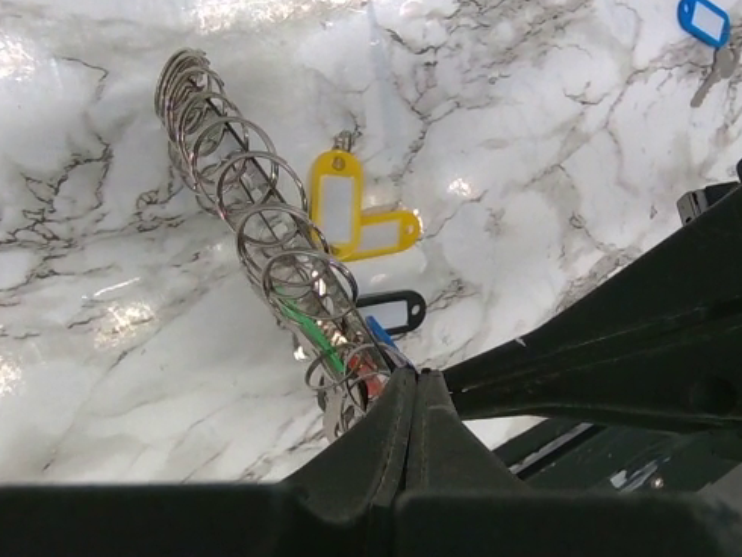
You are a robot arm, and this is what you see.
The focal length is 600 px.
<question>Which side of the separate blue-tagged key at [703, 18], right or left in the camera view, faces away from the yellow tag at [336, 170]?</question>
<answer>right</answer>
<question>With pixel rows counted downward from the top edge, which has the larger row number, the yellow tag at [336, 170] or the separate blue-tagged key at [703, 18]?</question>
<answer>the yellow tag</answer>
<question>During a right-to-left gripper sweep in the camera's view, is the separate blue-tagged key at [703, 18] reached before or after the gripper's present spot?</question>
<answer>before</answer>
<question>Trimming the picture strip by strip from its bottom, does the separate blue-tagged key at [703, 18] survive longer than the yellow tag at [336, 170]?</question>
<answer>yes</answer>
<question>Suppose a hand presses on the camera-view right side of the yellow tag at [336, 170] and shoves it sideways; will the yellow tag at [336, 170] go away from the gripper or toward the gripper?</question>
<answer>away from the gripper</answer>
